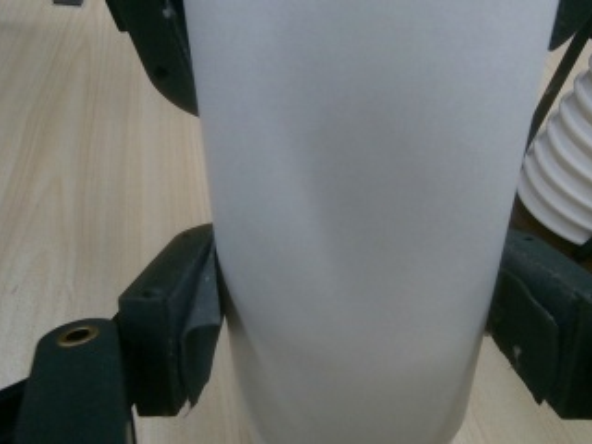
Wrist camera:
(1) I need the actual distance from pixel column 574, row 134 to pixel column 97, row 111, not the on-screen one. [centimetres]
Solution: ~26.8 centimetres
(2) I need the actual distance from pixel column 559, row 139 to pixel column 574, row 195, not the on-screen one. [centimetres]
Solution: ~3.0 centimetres
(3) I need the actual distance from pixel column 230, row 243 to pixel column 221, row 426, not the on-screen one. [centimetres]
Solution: ~11.4 centimetres
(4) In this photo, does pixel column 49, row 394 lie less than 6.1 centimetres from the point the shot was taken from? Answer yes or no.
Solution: Yes.
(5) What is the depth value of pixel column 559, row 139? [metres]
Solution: Depth: 0.201 metres.
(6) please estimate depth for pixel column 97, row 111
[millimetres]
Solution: It's roughly 254 millimetres from the lens.
